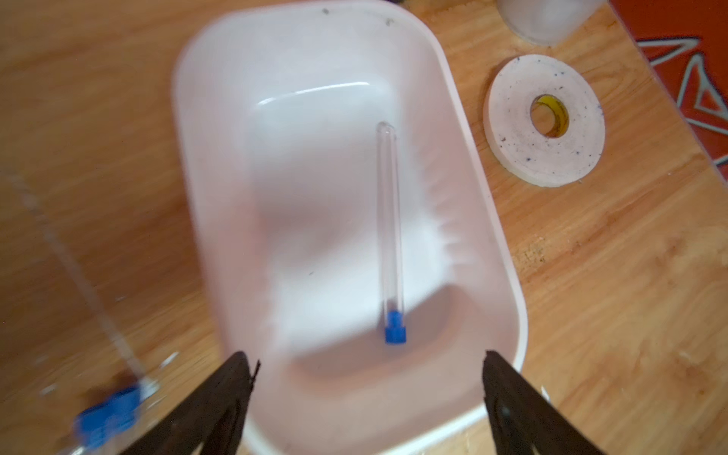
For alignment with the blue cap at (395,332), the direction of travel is right.
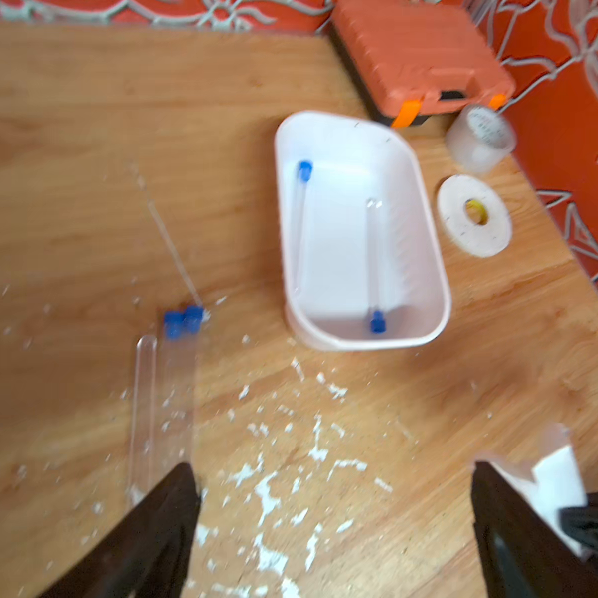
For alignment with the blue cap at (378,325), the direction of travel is right.
